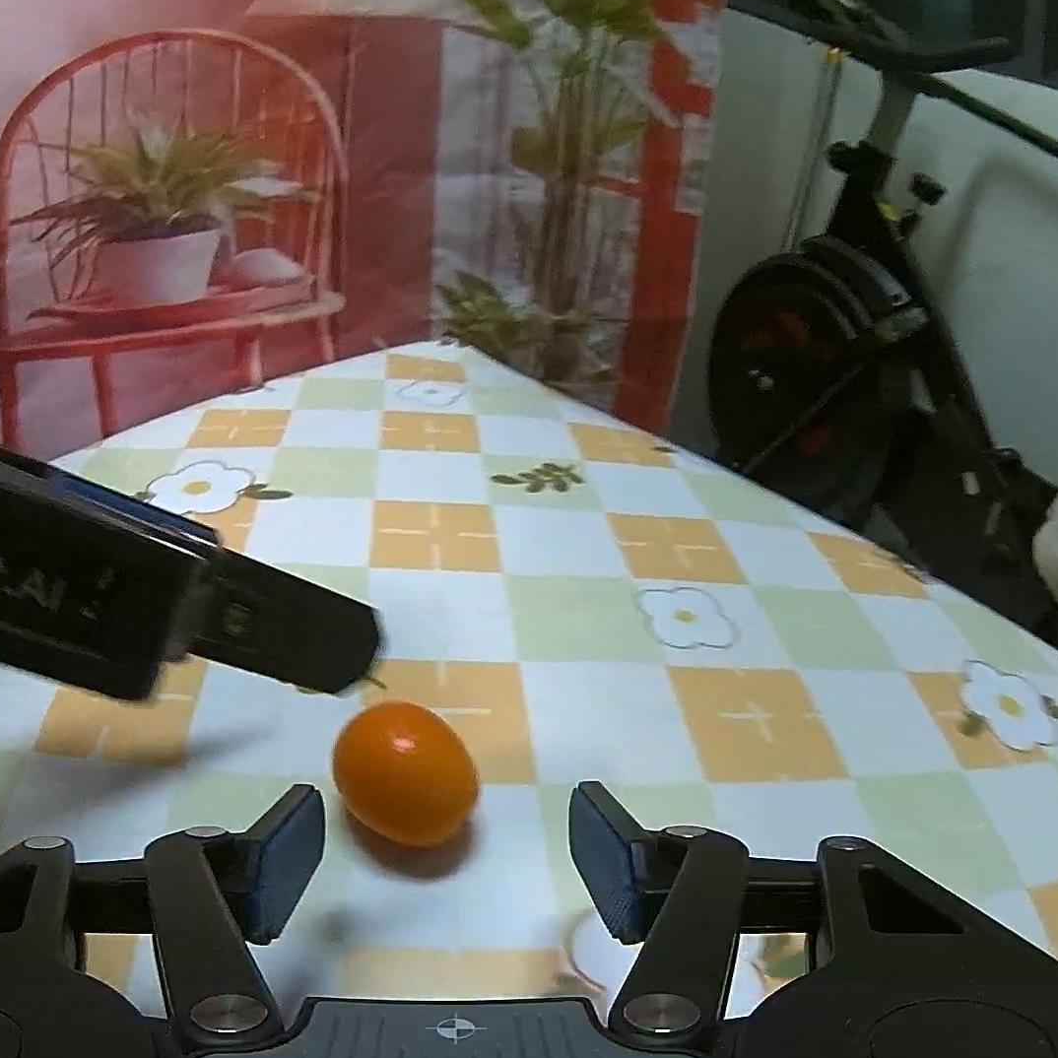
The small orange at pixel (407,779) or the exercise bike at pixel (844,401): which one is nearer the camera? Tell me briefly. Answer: the small orange
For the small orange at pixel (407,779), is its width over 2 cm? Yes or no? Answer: Yes
